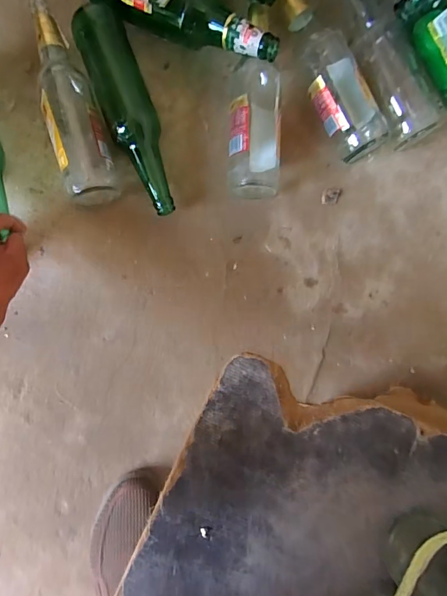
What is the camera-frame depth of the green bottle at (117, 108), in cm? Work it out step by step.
Opposite edges: (87, 2), (167, 214)
Real size across the view ≈ 30.4 cm
Size in pixels = √((167 - 87)² + (214 - 2)²) = 227 px
Focal length ≈ 370 px
Depth = focal length × real size / size in pixels = 370 × 30.4 / 227 = 49.6 cm
